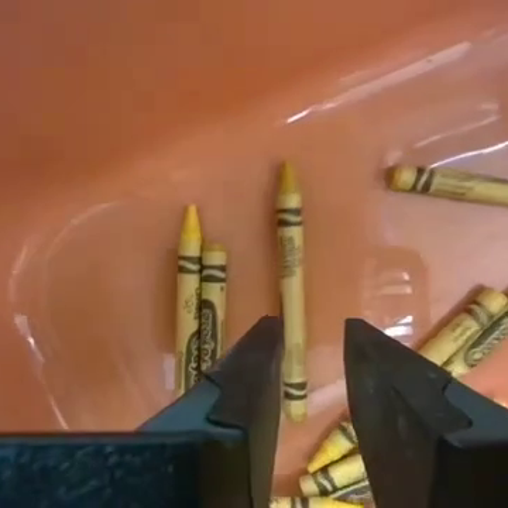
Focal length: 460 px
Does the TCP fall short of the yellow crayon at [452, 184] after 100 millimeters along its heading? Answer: No.
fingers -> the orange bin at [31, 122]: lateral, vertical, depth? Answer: 70 millimeters to the left, 49 millimeters up and 21 millimeters forward.
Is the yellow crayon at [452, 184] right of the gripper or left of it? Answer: Right.
